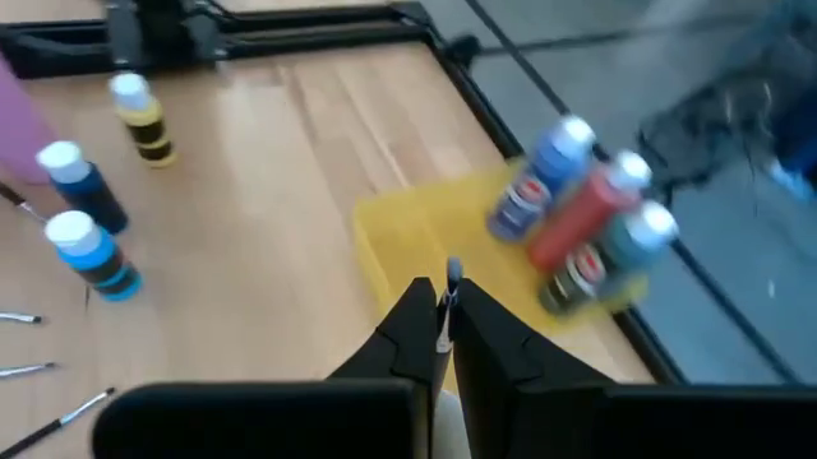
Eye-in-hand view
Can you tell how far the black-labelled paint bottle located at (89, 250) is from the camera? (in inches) About 11.8 inches
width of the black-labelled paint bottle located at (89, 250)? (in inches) About 1.4 inches
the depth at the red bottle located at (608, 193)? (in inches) About 14.2 inches
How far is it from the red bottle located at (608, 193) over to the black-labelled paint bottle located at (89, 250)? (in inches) About 16.3 inches
